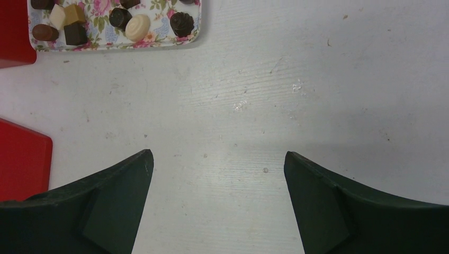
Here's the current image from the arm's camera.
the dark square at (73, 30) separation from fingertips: 12.3 in.
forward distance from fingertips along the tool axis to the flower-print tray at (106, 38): 8.9 in.
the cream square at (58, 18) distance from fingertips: 13.6 in.
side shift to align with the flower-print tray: 6.4 in left.
